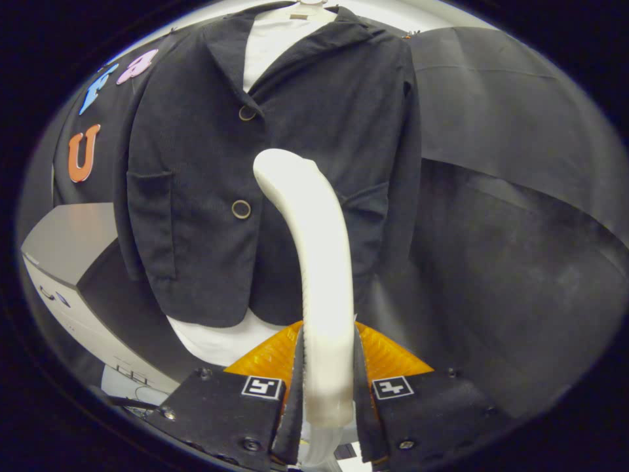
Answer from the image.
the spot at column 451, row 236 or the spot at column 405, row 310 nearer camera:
spot at column 451, row 236
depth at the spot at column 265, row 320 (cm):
27.4
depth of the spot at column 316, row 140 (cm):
19.9
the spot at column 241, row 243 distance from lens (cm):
23.7
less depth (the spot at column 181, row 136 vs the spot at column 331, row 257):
spot at column 331, row 257
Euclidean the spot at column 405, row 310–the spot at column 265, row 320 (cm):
58.0
